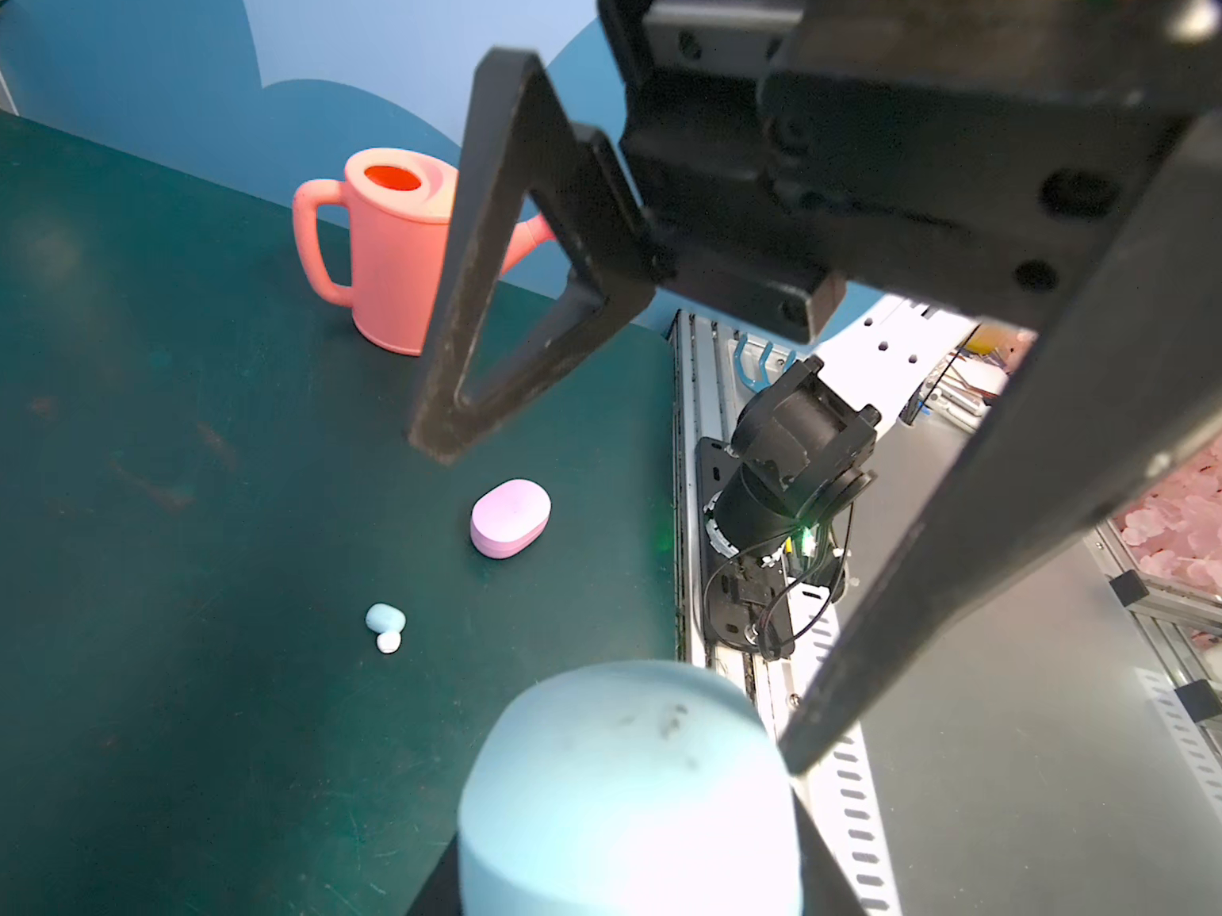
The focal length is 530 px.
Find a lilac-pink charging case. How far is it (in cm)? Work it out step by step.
Pixel: (510, 514)
Edges: (474, 544), (545, 491)
Apparent size = √((545 − 474)² + (544 − 491)²) = 89 px
Actual size ≈ 5.8 cm
Distance from the camera = focal length × actual size / apparent size = 530 × 5.8 / 89 = 34.5 cm
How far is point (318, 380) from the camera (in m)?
0.40
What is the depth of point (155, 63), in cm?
46.3
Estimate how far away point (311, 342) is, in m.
0.42
